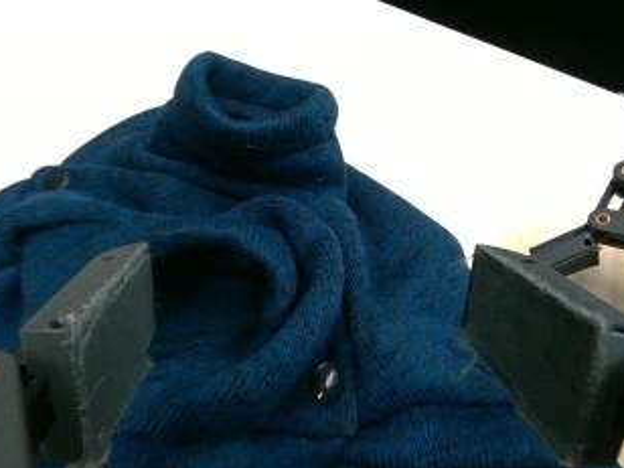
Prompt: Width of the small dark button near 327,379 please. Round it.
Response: 1cm

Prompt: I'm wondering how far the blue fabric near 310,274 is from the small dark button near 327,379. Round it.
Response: 3cm

